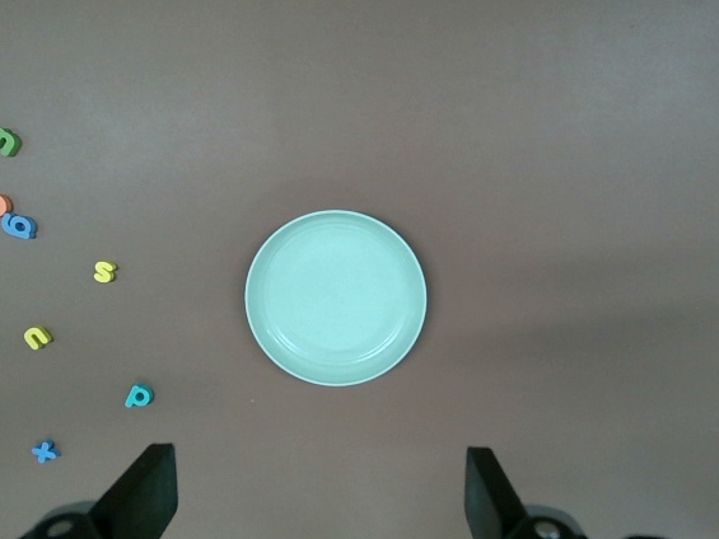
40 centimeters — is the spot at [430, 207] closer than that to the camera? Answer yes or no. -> no
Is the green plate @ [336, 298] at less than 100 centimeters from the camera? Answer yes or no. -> yes
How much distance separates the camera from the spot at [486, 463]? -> approx. 13.3 centimeters
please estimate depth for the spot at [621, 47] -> approx. 50.8 centimeters
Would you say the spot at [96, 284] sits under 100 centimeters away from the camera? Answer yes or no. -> yes
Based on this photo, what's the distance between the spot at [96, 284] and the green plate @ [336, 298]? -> approx. 28.0 centimeters
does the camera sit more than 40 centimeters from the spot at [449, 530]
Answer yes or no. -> yes
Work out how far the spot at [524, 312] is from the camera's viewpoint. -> approx. 56.1 centimeters
